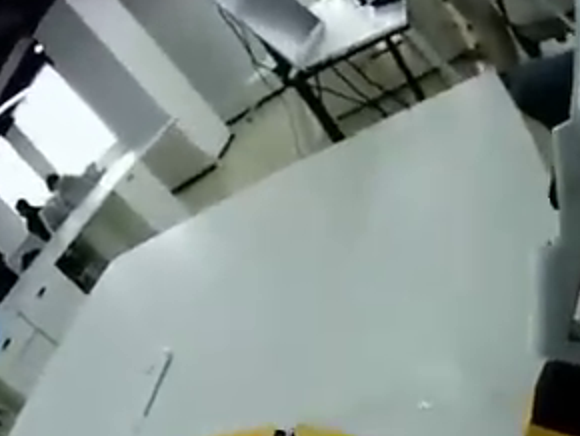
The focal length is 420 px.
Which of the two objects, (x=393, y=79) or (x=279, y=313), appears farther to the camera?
(x=393, y=79)

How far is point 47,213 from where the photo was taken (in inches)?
149.00

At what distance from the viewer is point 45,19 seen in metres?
3.856

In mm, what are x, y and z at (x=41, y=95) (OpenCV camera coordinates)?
(-3357, -1702, 4879)

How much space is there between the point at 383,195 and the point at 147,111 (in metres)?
4.270

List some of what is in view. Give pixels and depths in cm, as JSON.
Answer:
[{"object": "desk", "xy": [313, 21], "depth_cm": 105.0}]

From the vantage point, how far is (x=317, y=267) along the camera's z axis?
0.571 metres

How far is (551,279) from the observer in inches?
3.96

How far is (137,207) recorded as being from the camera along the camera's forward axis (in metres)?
3.147

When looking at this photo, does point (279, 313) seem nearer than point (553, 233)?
No

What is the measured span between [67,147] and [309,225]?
18.580 feet

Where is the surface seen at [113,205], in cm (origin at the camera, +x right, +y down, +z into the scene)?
(-138.3, -10.9, 312.3)

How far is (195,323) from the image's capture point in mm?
664

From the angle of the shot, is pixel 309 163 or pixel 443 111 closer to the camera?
pixel 443 111

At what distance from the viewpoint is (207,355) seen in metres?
0.575

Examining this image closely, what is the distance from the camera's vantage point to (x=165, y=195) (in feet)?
11.257

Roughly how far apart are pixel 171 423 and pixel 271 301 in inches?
8.61

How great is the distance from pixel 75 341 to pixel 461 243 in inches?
38.26
